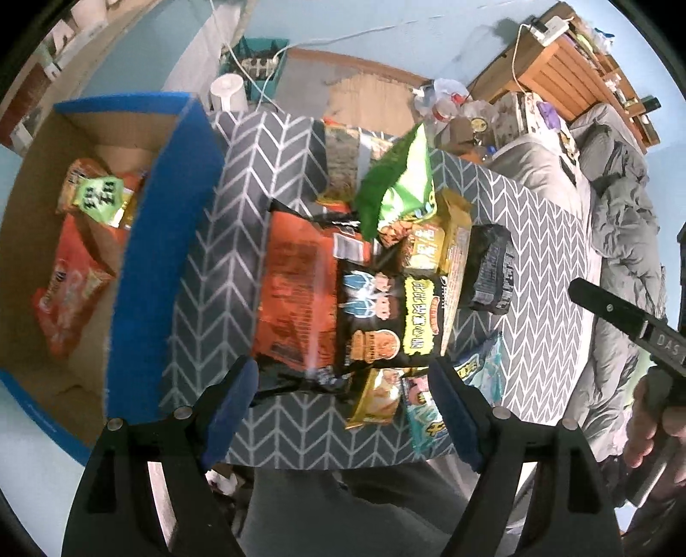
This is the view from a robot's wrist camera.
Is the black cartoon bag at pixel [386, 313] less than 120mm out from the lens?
No
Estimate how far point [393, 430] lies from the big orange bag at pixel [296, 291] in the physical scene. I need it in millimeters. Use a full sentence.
The big orange bag at pixel [296, 291] and point [393, 430] sit about 194mm from each other.
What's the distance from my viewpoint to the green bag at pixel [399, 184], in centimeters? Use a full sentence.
The camera sees the green bag at pixel [399, 184] at a depth of 13.7cm.
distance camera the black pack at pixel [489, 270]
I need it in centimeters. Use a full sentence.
The black pack at pixel [489, 270] appears at a camera distance of 25.8cm.
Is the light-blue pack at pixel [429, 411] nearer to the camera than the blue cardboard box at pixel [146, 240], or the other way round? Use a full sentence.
Comparing the blue cardboard box at pixel [146, 240] with the light-blue pack at pixel [429, 411], the nearer to the camera is the blue cardboard box.
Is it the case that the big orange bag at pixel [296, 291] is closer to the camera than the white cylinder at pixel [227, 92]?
Yes
